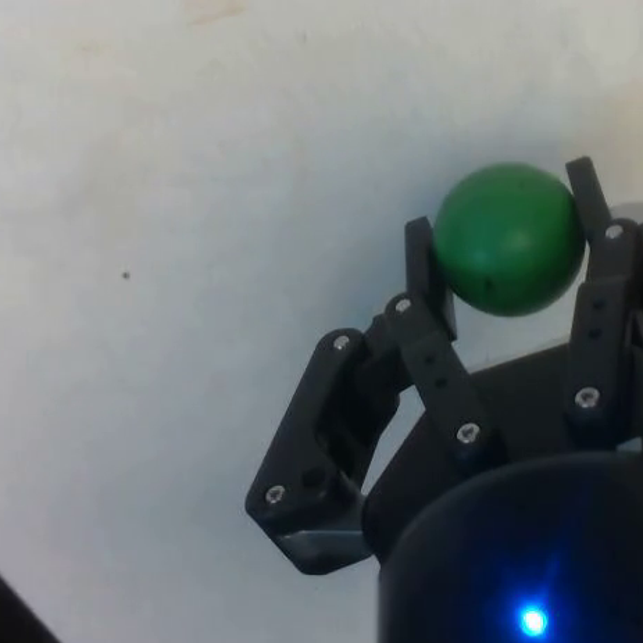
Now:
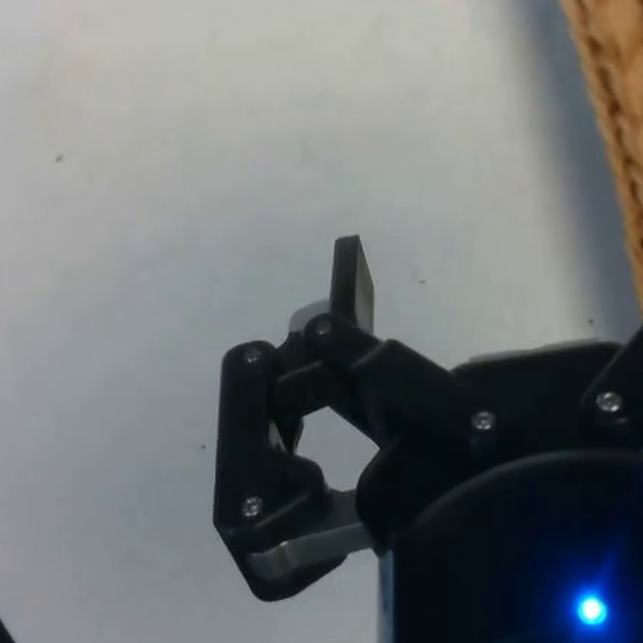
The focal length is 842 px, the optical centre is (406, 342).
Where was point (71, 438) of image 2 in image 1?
[170, 554]
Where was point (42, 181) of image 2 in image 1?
[104, 299]
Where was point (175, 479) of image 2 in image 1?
[288, 594]
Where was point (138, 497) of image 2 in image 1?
[249, 609]
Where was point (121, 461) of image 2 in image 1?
[227, 576]
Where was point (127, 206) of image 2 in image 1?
[206, 323]
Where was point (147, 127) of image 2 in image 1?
[222, 235]
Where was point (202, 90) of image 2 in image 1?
[285, 190]
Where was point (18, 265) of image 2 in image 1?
[89, 388]
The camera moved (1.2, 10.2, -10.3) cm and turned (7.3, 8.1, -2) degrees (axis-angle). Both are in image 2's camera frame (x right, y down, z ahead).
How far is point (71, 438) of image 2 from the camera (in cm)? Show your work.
Same point in image 1: (170, 554)
Lens distortion: small
Without the rotation = (170, 554) rotated by (-7.3, -8.1, 2) degrees = (12, 676)
Parallax in y = 676 - 438 = 238 px
Pixels from centre = 676 - 342 = 334 px
Depth = (focal length * move down - pixels from centre * move ahead) / parallax = (842 * 10.2 - 334 * (-10.3)) / 238 = (8588.4 - (-3440.2)) / 238 = 12028.6 / 238 = 50.5 cm
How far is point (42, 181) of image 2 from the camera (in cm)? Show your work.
Same point in image 1: (104, 299)
Lens distortion: small
Without the rotation = (104, 299) rotated by (-7.3, -8.1, 2) degrees = (-39, 394)
Parallax in y = 394 - 181 = 213 px
Pixels from centre = 394 - 342 = 52 px
Depth = (focal length * move down - pixels from centre * move ahead) / parallax = (842 * 10.2 - 52 * (-10.3)) / 213 = (8588.4 - (-535.6)) / 213 = 9124 / 213 = 42.8 cm
